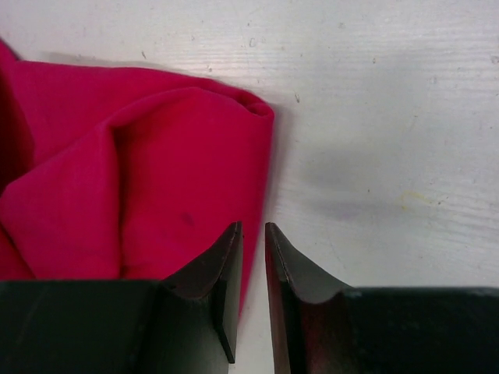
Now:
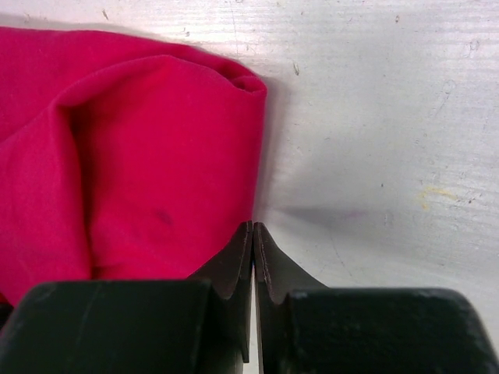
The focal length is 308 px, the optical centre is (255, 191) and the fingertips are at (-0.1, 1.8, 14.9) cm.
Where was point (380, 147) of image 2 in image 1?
[365, 159]
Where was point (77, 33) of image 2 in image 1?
[122, 70]
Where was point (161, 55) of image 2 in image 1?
[191, 87]
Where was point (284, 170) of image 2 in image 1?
[288, 179]
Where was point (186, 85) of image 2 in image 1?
[210, 110]
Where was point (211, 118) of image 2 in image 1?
[229, 136]
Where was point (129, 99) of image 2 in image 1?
[162, 121]
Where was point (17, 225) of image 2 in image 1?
[60, 226]
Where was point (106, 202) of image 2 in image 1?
[138, 208]
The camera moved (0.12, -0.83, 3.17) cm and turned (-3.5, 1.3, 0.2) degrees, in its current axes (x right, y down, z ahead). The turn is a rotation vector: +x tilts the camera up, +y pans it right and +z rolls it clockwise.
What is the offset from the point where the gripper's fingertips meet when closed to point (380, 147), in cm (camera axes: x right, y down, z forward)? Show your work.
Same point in image 1: (365, 159)
Lens distortion: small
Without the rotation = (365, 159) rotated by (3.5, -1.3, -0.2) degrees = (358, 140)
Parallax in x = 358 − 380 = -22 px
Pixels from centre = 358 − 255 = 103 px
Depth = (focal length × move right − pixels from centre × move ahead) / parallax = (308 × 0.12 − 103 × 3.17) / (-22) = (36.96 − 326.51) / (-22) = -289.55 / (-22) = 13.2 cm
Right of the camera = (x − centre x) × depth / focal length = (380 − 255) × 13.2 / 308 = 5.4 cm
Down from the camera = (y − centre y) × depth / focal length = (147 − 191) × 13.2 / 308 = -1.9 cm
From the fingertips = (right, down, depth) − fingertips = (5.4, -1.9, 13.2) − (-0.1, 1.8, 14.9) = (5.5, -3.7, -1.7) cm
Would closing now pinch that exact spot? no
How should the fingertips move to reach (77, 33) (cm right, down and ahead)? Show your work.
Same point in image 1: (122, 70)
Lens distortion: small
Without the rotation = (122, 70) rotated by (3.5, -1.3, -0.2) degrees = (109, 47)
Parallax in x = 109 − 77 = 32 px
Pixels from centre = 109 − 255 = -146 px
Depth = (focal length × move right − pixels from centre × move ahead) / parallax = (308 × 0.12 − (-146) × 3.17) / 32 = (36.96 − (-462.82)) / 32 = 499.78 / 32 = 15.6 cm
Right of the camera ≈ -9.2 cm
Down from the camera ≈ -8.1 cm
From the fingertips = (right, down, depth) − fingertips = (-9.2, -8.1, 15.6) − (-0.1, 1.8, 14.9) = (-9.1, -9.9, 0.7) cm
Would closing now pinch that exact spot? no
